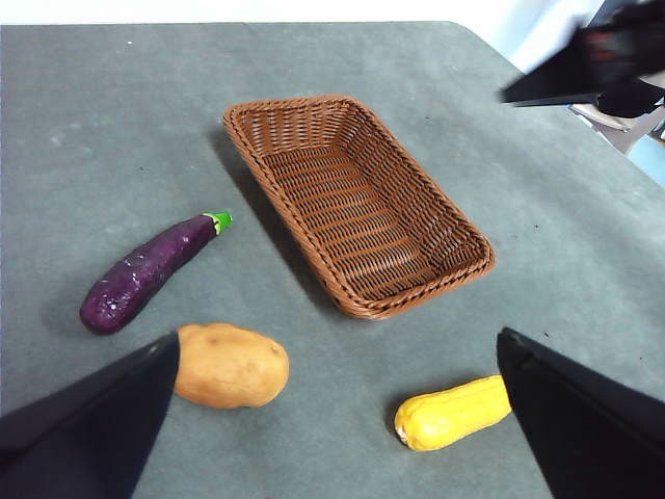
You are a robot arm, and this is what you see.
1. I need to know whether the basket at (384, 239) is less than 70 cm from the hand's fingertips.
Yes.
2. In this image, how far are the gripper's fingertips from the purple eggplant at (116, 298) in cm? Reply in plain English.
Measured from the fingertips, the purple eggplant is 28.6 cm away.
3. Is the gap between the fingertips and the potato smaller than 33 cm?
Yes.
